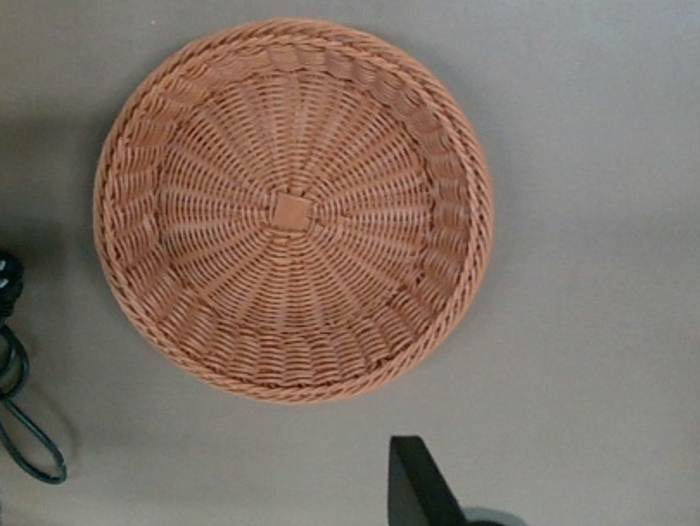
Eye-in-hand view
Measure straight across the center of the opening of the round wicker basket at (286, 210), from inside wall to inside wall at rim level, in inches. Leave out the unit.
10.8
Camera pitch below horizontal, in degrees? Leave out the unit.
69
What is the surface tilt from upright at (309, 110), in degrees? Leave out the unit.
89
